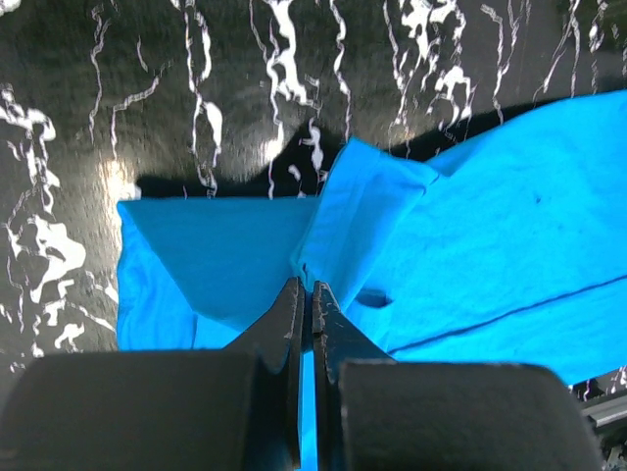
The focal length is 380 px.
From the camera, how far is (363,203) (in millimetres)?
244

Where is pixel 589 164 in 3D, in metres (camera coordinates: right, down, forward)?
(0.257, -0.070, 0.354)

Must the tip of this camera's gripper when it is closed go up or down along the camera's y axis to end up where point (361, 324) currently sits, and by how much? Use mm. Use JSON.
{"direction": "down", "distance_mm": 49}

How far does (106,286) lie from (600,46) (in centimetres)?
43.5

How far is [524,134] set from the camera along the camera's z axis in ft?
1.047

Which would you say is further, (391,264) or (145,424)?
(391,264)

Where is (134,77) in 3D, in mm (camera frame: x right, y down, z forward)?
(-109, -98, 229)

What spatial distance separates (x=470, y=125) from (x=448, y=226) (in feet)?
0.276

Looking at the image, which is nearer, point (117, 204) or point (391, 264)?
point (117, 204)

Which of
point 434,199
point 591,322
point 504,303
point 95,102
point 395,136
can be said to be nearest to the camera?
point 95,102

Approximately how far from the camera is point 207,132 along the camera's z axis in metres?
0.251

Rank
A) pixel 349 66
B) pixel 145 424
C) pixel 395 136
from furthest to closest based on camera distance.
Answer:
pixel 395 136 → pixel 349 66 → pixel 145 424

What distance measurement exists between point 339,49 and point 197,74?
3.78 inches

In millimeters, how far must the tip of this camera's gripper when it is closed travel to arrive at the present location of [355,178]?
117

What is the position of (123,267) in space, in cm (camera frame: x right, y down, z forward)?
(-12.8, 1.9, 25.5)

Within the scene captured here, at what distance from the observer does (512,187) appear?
0.336 meters

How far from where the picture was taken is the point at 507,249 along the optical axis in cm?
35.7

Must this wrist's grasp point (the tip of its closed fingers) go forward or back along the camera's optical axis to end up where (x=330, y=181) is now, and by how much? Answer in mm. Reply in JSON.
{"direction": "forward", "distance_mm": 91}

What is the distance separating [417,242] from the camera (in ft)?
1.063

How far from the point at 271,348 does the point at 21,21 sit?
0.793 ft

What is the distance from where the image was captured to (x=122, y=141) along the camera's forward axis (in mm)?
238

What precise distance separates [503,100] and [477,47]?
0.160 feet

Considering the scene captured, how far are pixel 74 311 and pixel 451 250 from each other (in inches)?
11.76

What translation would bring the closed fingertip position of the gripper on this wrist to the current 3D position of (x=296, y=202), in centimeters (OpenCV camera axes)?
(-1.1, -4.4, 11.0)

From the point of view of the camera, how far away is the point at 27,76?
214mm

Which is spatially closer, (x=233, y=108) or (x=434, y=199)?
(x=233, y=108)

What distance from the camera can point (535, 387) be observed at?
0.104 feet
